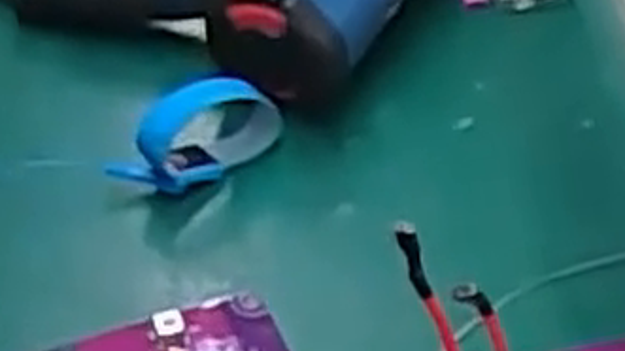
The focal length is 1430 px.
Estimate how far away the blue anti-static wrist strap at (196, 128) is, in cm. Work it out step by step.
Edges: (116, 178), (262, 92)
Real size ~ 8.0 cm
Size in pixels = sqrt((262 - 116)**2 + (178 - 92)**2) = 169 px
Depth = focal length * real size / size in pixels = 1430 * 8.0 / 169 = 67.7 cm
